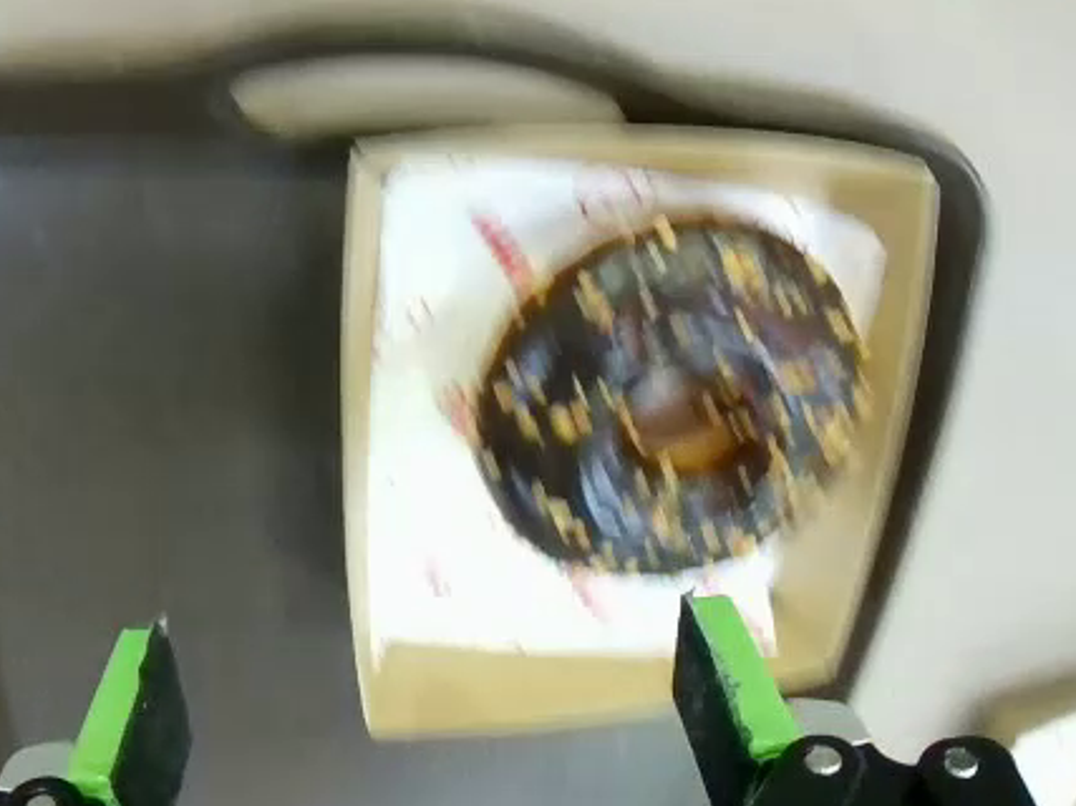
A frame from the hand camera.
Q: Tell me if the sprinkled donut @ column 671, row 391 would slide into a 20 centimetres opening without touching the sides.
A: Yes.
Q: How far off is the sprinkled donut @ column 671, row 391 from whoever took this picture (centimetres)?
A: 19.3
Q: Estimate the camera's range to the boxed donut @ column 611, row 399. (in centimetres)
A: 19.3
